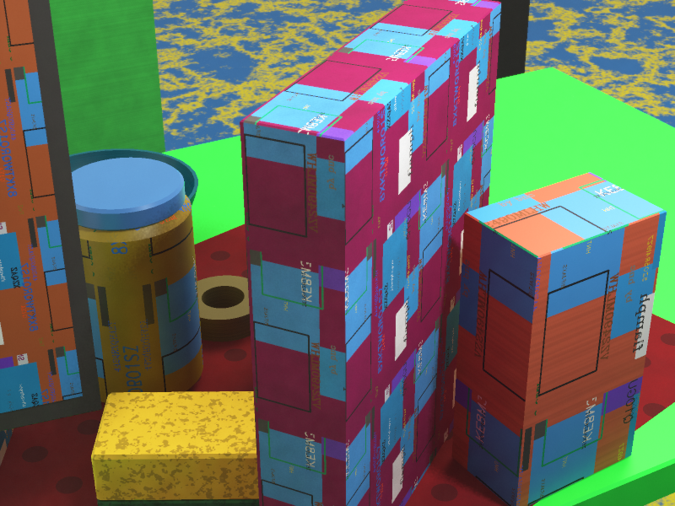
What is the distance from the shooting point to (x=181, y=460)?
27.06 inches

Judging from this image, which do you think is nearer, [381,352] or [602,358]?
[381,352]

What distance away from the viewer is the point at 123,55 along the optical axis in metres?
2.091

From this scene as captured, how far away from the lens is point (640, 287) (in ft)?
2.221

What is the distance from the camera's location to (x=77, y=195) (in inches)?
28.99

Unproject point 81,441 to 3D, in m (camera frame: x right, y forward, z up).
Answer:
(-0.165, 0.763, -0.122)

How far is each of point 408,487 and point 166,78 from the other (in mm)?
2419

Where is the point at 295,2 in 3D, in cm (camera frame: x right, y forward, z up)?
(-12.5, 354.6, 75.2)

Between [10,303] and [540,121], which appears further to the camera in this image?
[540,121]

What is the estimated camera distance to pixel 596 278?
651mm

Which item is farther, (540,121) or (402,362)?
(540,121)

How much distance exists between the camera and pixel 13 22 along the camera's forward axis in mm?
510

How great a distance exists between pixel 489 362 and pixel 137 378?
23.9 centimetres

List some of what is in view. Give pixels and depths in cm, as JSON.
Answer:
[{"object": "jar", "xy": [139, 275], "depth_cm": 73.8}, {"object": "sponge", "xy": [176, 449], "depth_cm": 69.1}]

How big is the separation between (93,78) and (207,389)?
137.5cm

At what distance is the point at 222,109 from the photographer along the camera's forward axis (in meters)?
2.823

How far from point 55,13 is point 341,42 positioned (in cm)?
133.5

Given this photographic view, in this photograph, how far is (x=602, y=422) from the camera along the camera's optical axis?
2.339 feet
